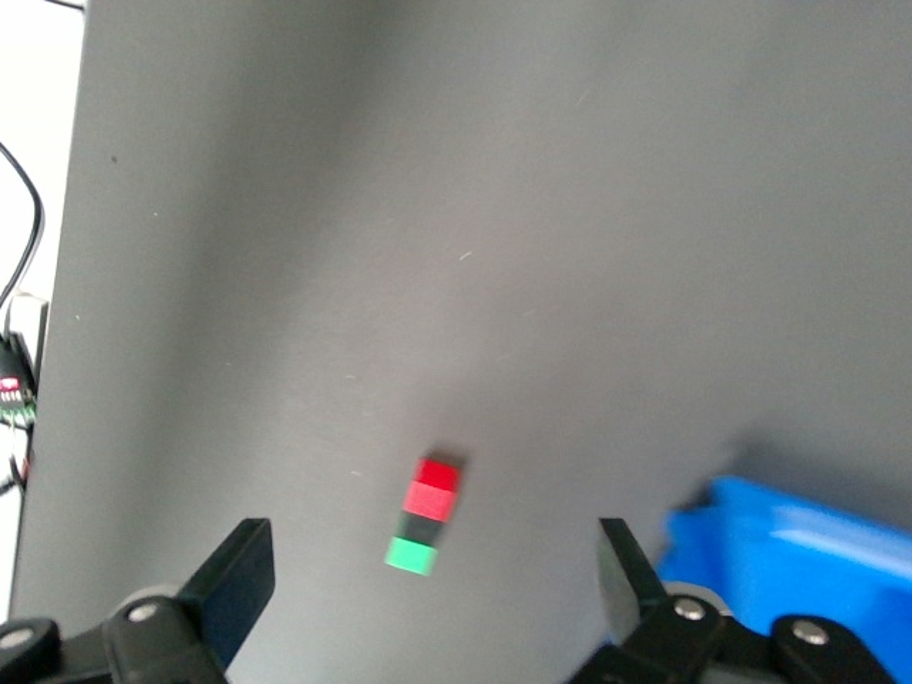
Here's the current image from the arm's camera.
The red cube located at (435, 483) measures 1.6 inches across.
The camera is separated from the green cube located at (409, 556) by 20.0 inches.
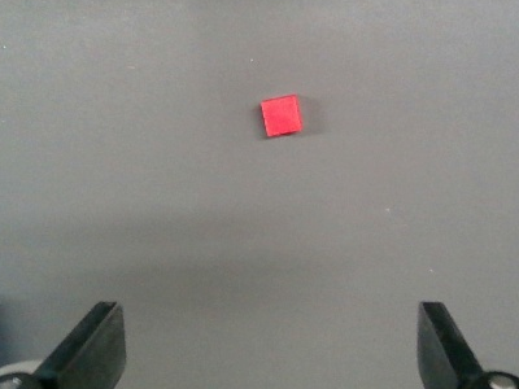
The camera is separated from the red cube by 20.6 inches.
